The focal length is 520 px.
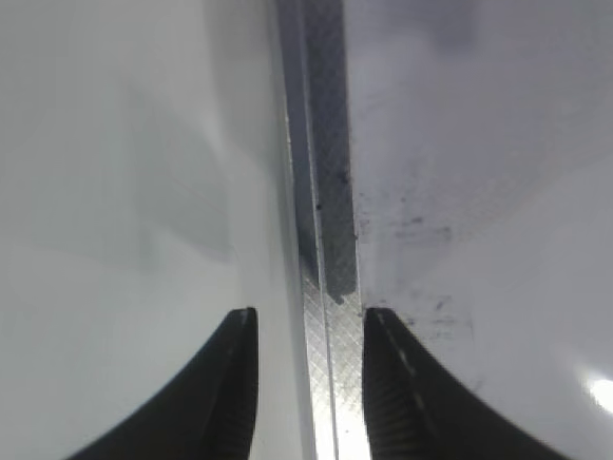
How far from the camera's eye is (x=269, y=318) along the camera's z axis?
15.1 centimetres

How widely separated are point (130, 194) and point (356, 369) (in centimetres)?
8.1

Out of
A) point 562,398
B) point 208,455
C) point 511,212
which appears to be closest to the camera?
point 208,455

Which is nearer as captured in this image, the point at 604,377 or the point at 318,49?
the point at 318,49

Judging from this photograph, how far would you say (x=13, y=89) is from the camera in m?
0.12

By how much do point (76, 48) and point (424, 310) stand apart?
0.12m

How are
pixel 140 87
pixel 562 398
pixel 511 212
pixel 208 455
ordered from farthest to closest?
1. pixel 562 398
2. pixel 511 212
3. pixel 140 87
4. pixel 208 455

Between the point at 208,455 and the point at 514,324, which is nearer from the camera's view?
the point at 208,455

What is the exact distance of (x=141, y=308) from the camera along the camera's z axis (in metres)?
0.14

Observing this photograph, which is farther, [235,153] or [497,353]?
[497,353]

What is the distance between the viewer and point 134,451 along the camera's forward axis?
67mm

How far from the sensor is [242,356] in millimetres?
95

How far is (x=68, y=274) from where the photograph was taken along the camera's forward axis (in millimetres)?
139

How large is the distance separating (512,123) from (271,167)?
6.7cm

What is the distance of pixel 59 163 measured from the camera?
5.15 inches

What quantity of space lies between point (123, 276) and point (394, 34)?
0.314ft

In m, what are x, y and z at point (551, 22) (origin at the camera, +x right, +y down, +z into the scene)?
(0.065, -0.055, 0.137)

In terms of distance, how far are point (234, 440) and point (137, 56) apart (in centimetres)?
9.2

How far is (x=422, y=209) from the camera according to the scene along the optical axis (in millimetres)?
145

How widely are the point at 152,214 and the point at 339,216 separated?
50 millimetres

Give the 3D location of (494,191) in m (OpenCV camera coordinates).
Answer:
(0.053, -0.011, 0.147)

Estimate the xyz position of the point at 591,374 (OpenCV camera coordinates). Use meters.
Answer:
(0.091, 0.046, 0.170)

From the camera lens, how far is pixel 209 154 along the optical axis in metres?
0.14
